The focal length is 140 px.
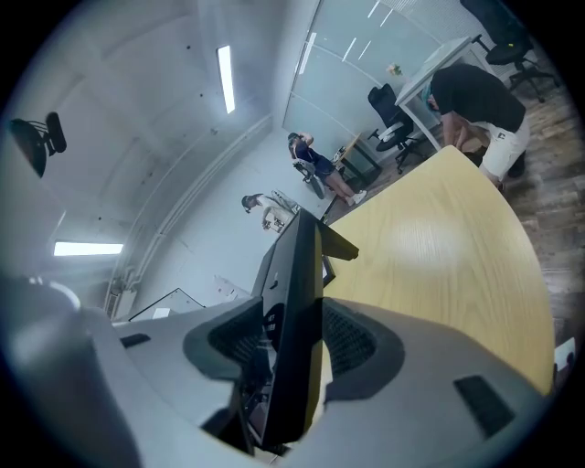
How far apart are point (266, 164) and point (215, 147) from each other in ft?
4.35

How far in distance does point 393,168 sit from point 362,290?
2376 mm

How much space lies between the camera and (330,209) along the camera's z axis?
337.2cm

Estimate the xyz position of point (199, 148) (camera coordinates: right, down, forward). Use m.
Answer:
(-2.061, -1.862, 2.461)

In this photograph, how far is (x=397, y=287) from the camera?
0.18m

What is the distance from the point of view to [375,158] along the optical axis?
7.872ft

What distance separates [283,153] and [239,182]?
4.649 ft

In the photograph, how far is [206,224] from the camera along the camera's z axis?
286.3 cm

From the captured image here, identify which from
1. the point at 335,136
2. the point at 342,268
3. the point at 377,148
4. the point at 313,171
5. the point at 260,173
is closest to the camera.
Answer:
the point at 342,268

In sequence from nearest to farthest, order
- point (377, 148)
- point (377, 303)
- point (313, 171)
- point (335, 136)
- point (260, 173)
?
point (377, 303) → point (377, 148) → point (313, 171) → point (335, 136) → point (260, 173)

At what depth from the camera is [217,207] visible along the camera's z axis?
295.5 cm

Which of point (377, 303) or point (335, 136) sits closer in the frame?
point (377, 303)

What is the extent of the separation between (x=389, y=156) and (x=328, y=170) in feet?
4.20

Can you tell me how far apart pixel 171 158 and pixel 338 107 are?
3624mm

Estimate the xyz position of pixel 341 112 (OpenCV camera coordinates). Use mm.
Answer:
(909, -2215, 2015)

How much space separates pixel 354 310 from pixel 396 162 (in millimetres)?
2638

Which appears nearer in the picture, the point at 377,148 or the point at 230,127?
the point at 377,148

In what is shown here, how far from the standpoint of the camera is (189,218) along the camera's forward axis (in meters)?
2.80

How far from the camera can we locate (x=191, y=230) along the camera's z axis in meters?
2.77

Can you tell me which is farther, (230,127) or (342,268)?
(230,127)

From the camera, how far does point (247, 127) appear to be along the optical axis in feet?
9.77

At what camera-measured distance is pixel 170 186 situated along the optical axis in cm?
238.4

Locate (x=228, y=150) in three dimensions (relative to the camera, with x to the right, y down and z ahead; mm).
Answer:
(-1374, -1775, 2592)
